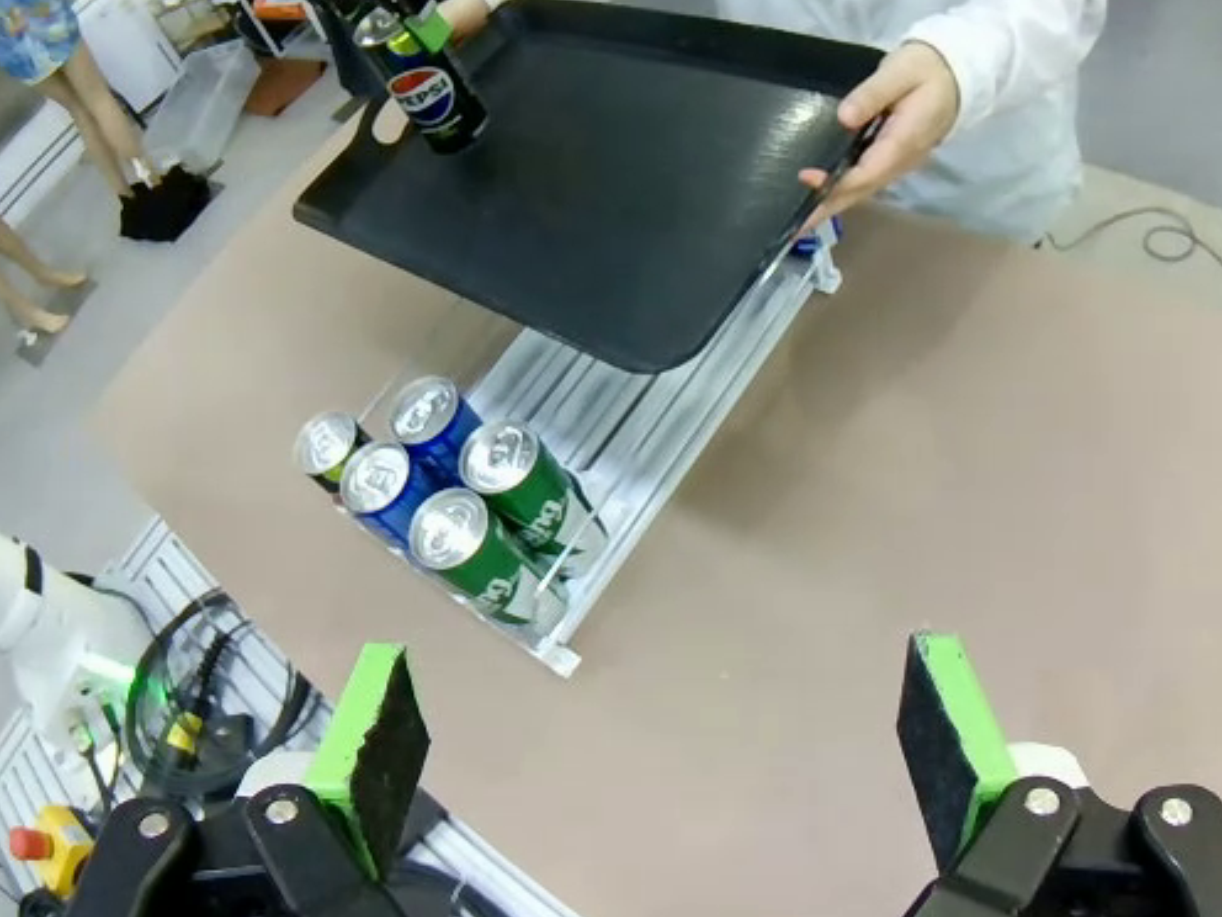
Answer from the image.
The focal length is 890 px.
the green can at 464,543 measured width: 4.5 cm
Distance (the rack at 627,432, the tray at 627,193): 19.0 cm
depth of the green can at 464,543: 49.5 cm
